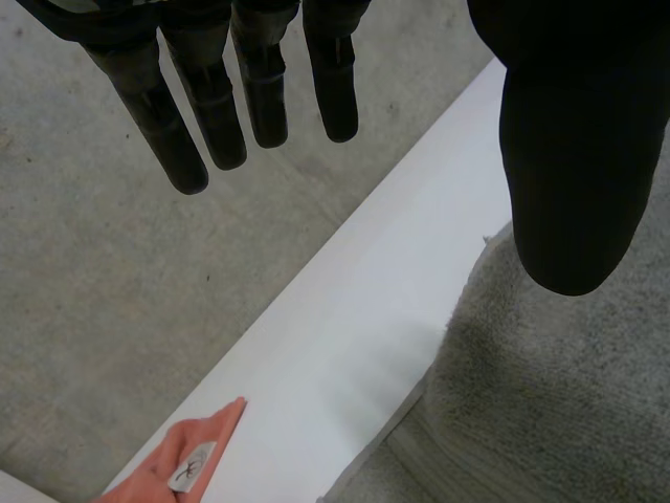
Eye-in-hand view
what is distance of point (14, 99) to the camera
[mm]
Looks like 522 mm.

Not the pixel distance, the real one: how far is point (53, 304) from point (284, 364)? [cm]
They're about 35.0 cm apart.

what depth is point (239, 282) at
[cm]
Point (239, 282) sits about 64.0 cm away.

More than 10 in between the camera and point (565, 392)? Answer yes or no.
no

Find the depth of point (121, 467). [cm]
Close to 59.6 cm.

